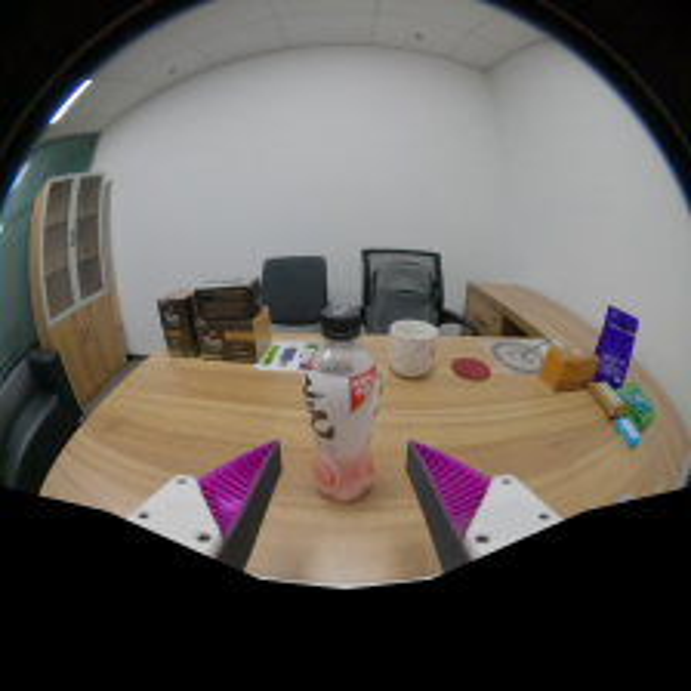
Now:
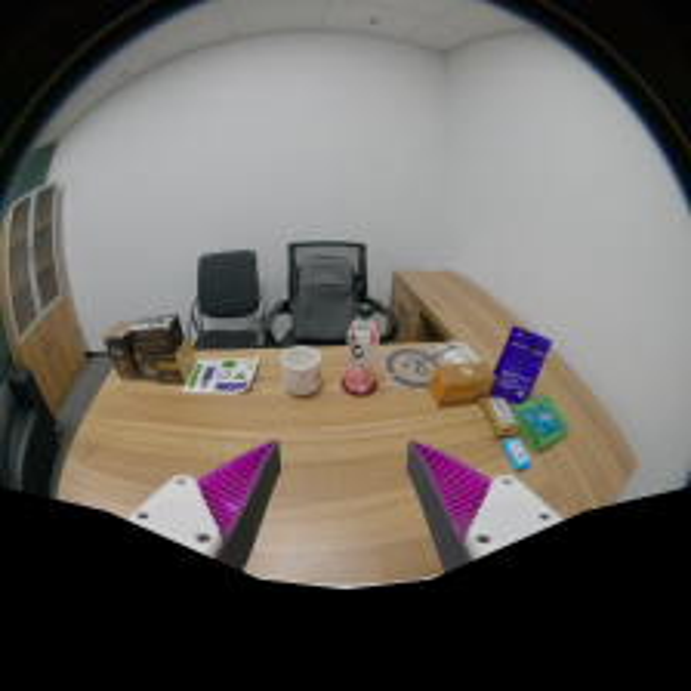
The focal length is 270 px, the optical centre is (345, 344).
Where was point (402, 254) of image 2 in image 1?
[471, 270]
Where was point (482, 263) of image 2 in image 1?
[552, 274]
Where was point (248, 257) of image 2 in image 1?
[318, 263]
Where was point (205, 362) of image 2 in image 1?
[282, 343]
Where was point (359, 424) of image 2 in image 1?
[483, 407]
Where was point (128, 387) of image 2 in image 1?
[178, 362]
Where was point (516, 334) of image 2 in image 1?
[612, 315]
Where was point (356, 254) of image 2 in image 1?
[431, 263]
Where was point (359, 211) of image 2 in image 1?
[428, 224]
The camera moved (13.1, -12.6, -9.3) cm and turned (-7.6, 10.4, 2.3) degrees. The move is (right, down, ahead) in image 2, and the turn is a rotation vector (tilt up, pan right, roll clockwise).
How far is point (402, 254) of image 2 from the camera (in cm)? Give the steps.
In image 1: (471, 270)
Lens distortion: too large to triangulate
Depth by eye ≈ 180.0 cm
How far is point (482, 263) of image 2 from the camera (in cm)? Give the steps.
In image 1: (552, 274)
Lens distortion: too large to triangulate
Depth by eye ≈ 132.8 cm
